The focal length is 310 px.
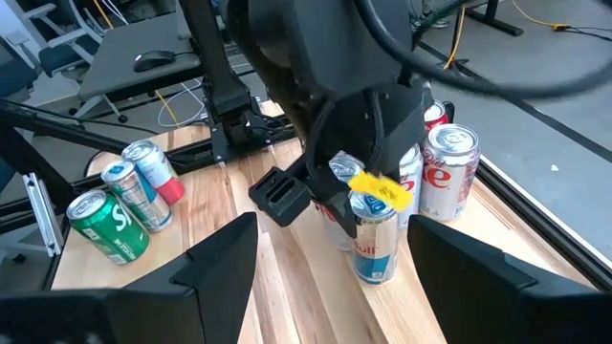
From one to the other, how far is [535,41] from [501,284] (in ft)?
10.281

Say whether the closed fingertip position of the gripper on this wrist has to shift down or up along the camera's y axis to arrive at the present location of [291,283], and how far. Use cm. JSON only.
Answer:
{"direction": "down", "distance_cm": 14.1}

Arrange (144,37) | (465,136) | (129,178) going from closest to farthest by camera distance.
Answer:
(465,136) < (129,178) < (144,37)

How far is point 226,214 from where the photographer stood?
0.556 m

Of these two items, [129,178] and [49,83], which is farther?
[49,83]

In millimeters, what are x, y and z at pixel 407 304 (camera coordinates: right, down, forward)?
(110, 152, 354)

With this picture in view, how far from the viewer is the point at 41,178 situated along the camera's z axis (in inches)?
22.04

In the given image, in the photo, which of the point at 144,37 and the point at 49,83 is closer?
the point at 144,37

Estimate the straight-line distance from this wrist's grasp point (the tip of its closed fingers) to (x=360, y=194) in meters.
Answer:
0.201

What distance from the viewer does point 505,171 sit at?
1.603m

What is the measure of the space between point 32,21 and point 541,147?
146.76 inches

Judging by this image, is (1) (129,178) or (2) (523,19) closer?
(1) (129,178)

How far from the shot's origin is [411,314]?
345 mm

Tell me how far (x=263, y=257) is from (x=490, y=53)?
2.651 metres

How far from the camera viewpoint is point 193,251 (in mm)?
75

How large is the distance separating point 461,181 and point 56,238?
67.2 centimetres

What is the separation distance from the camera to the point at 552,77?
2074 millimetres

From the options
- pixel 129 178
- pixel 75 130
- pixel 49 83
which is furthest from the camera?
pixel 49 83

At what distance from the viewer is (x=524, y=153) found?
166.8 cm

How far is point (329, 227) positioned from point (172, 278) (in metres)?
0.346

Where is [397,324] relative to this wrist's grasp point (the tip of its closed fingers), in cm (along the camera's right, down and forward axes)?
(8.4, 15.0, 23.1)

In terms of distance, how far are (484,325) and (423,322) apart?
1.022 ft

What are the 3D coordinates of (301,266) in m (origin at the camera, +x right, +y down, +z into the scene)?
(-0.015, 0.140, 0.460)

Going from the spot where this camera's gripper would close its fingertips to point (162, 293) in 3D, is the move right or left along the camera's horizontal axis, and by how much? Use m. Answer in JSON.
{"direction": "left", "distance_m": 0.037}

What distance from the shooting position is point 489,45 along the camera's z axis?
2.510 metres

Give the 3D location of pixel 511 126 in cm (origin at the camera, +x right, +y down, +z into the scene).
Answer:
(119.0, -27.1, 183.7)

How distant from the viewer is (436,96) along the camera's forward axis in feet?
7.128
